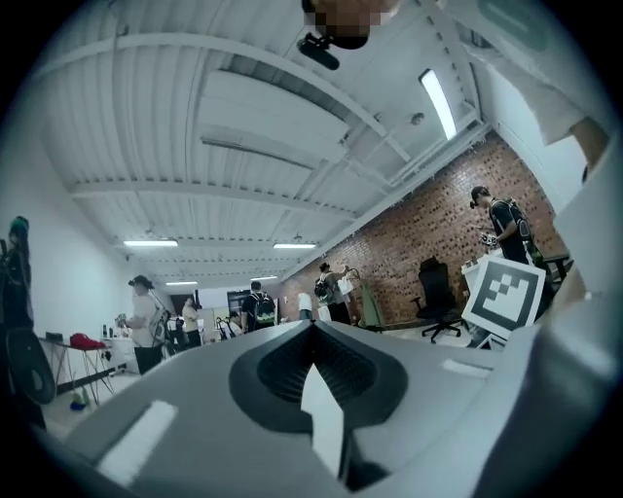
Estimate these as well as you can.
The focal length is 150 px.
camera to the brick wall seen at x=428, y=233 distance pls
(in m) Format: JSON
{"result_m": 2.282}
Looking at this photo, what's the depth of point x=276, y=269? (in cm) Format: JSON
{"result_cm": 603.0}
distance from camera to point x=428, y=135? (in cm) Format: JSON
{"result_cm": 170.0}
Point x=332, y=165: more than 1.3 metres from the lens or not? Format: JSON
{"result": true}
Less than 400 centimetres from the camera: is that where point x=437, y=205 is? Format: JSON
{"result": true}
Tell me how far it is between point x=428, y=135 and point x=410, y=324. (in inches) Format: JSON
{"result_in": 139.3}
